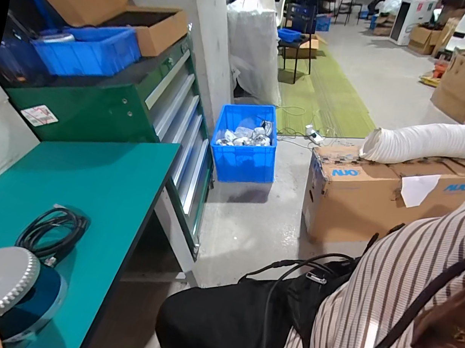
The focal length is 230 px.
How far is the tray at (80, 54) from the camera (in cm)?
67.0
